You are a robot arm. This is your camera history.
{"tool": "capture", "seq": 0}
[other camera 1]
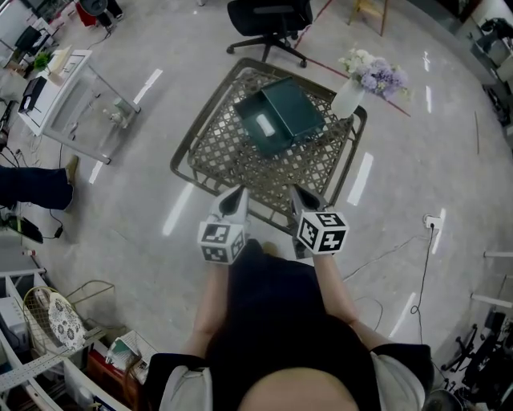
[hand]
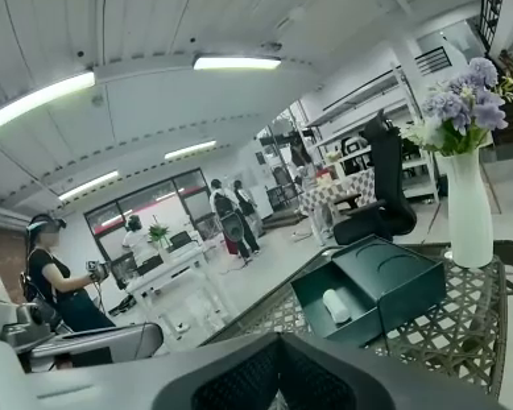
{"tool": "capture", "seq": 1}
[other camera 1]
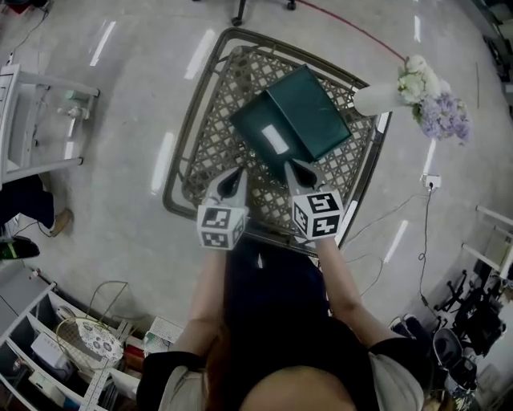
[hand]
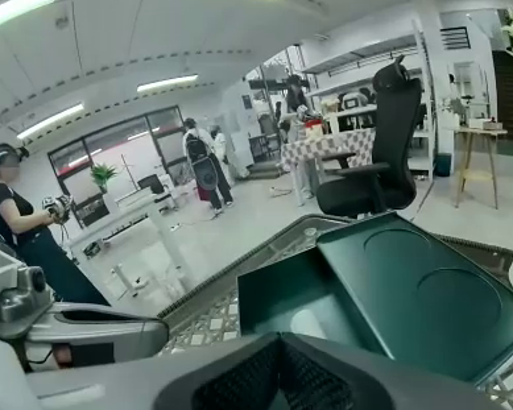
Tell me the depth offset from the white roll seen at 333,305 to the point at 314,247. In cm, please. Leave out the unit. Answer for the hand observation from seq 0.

226.4

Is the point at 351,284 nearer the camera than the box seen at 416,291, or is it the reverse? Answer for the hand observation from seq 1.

box seen at 416,291

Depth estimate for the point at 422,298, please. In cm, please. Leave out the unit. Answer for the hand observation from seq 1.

12.8

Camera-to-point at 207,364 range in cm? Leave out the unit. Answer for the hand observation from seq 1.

6.6

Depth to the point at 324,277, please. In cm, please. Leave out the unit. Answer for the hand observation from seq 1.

27.5

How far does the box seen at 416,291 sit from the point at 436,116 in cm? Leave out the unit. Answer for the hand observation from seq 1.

322.8

